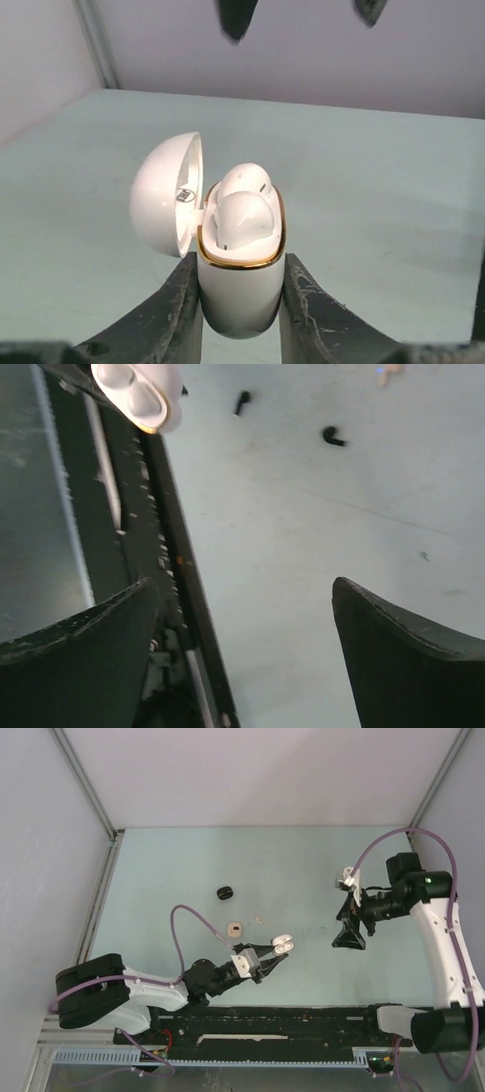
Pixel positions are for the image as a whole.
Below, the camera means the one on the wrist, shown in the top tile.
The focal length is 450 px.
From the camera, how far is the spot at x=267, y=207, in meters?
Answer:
about 0.112 m
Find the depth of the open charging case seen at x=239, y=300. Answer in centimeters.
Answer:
about 10.7 cm
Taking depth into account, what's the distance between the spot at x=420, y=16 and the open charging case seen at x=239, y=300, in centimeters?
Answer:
about 59.9 cm
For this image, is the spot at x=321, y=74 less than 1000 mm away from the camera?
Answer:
yes
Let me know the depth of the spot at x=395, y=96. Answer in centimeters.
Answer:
about 67.2 cm
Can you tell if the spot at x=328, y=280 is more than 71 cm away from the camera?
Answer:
no
